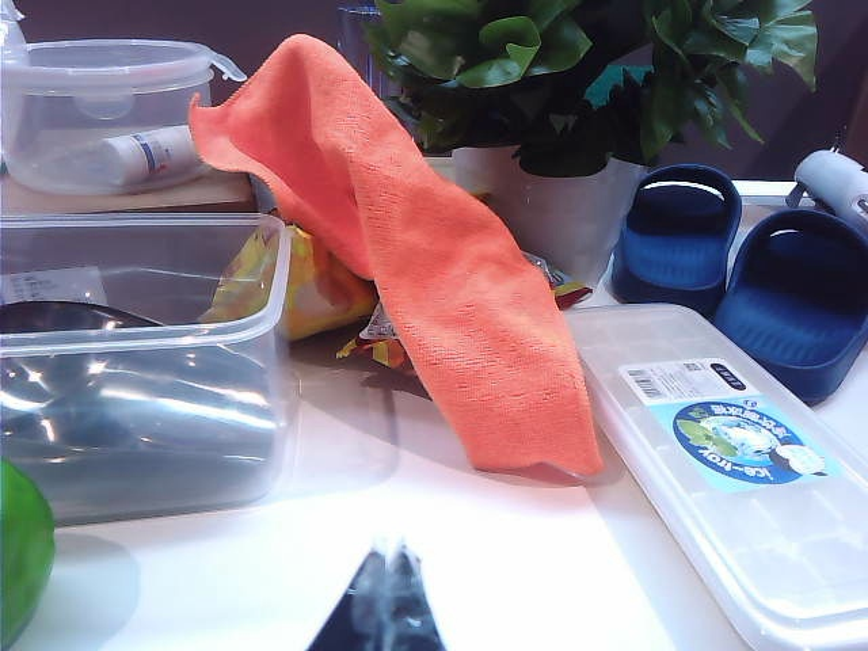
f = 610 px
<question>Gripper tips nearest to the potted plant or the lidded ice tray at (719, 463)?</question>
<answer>lidded ice tray</answer>
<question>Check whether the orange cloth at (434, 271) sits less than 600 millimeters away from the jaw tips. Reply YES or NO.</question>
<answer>YES</answer>
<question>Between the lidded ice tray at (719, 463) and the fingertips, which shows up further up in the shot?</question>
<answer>the lidded ice tray at (719, 463)</answer>
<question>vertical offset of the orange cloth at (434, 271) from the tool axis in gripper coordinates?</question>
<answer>down 69 millimeters</answer>
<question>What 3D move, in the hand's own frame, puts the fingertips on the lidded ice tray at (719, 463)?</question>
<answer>right 137 millimeters, down 128 millimeters, forward 156 millimeters</answer>
